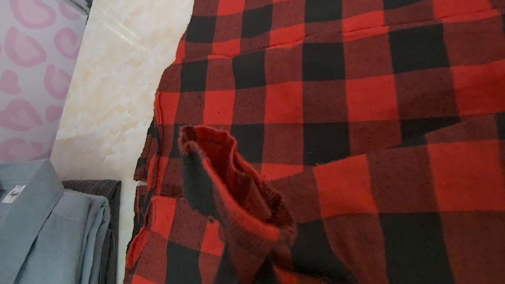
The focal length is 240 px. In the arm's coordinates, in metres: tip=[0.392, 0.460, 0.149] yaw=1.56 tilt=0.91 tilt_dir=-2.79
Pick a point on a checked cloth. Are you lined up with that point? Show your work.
Checked cloth: at (354, 51)
Where the gripper would land, going straight down: (302, 225)
Gap right in the image ≈ 0.064 m
Gap up in the image ≈ 0.148 m
Image right, in the arm's axes = (cos(yaw), sin(yaw)) = (cos(1.56), sin(1.56)) = (0.011, 1.000)
Image up, in the arm's axes = (-sin(yaw), cos(yaw)) = (-1.000, 0.011)
Move = gap right × image right + gap up × image up = 0.064 × (0.011, 1.000) + 0.148 × (-1.000, 0.011) = (-0.147, 0.066) m
New position = tip + move = (0.392, 0.460) + (-0.147, 0.066) = (0.245, 0.526) m
Length of the move = √((-0.147)² + 0.066²) = 0.161 m
Lined up (within 0.02 m)? 0.161 ≥ 0.02, so no
